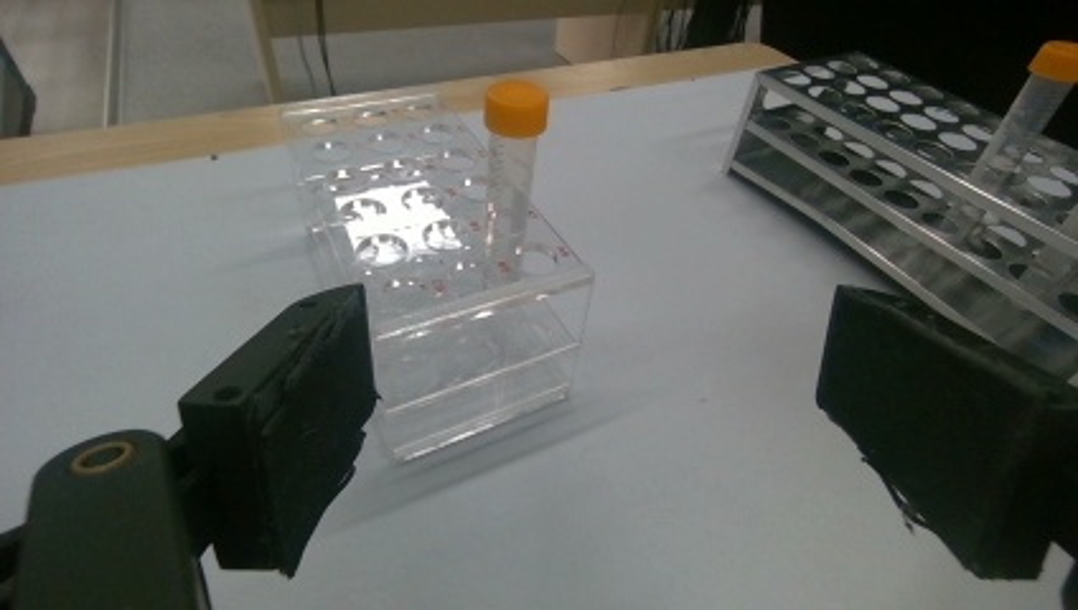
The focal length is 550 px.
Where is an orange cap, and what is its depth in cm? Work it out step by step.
Position in the image: (517, 100)
Edge pixels: (486, 109), (547, 109)
Size in pixels = 547 - 486 = 61 px
Real size ≈ 1.9 cm
Depth = focal length × real size / size in pixels = 550 × 1.9 / 61 = 17.1 cm
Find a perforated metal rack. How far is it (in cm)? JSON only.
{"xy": [972, 235], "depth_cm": 27.7}
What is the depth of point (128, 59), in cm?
196.5
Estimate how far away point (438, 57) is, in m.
2.132
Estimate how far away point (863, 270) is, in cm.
32.7
